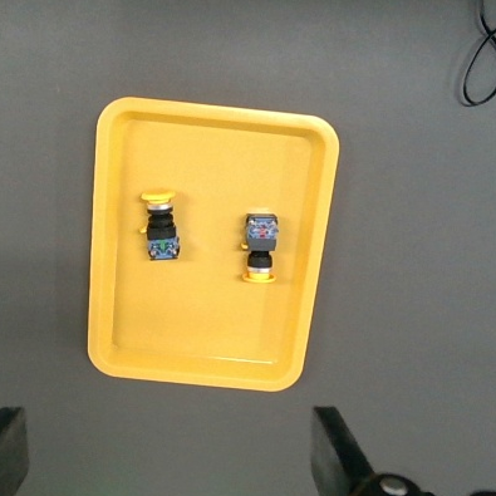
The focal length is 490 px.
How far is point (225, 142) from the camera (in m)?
0.556
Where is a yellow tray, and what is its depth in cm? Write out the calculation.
Pixel: (178, 320)
Edges: (193, 384), (221, 107)
Span in pixels = sqrt((221 - 193)**2 + (384 - 107)**2) = 278 px
Real span ~ 33.4 cm
Depth = focal length * real span / span in pixels = 490 * 33.4 / 278 = 58.9 cm
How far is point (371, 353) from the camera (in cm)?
61.8
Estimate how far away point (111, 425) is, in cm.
65.4
